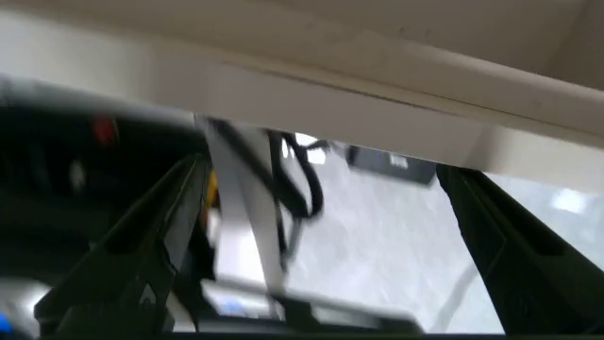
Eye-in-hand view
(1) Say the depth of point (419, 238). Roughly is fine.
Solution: 0.85 meters
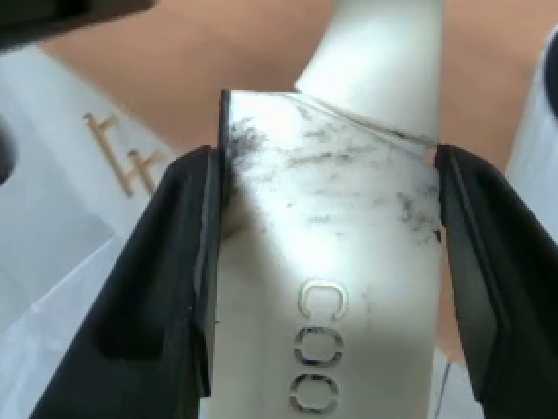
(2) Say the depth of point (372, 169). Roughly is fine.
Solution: 0.14 meters
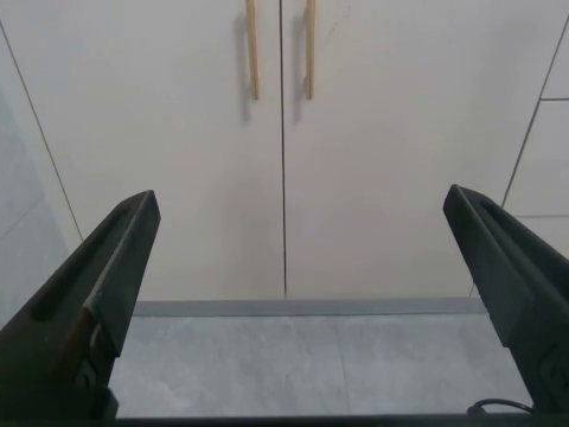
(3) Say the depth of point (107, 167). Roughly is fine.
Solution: 0.65 meters
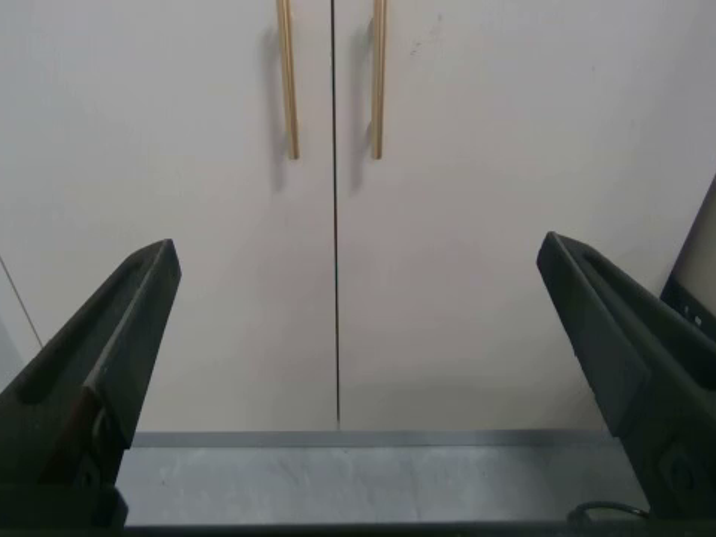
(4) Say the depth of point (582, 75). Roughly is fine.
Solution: 0.46 meters
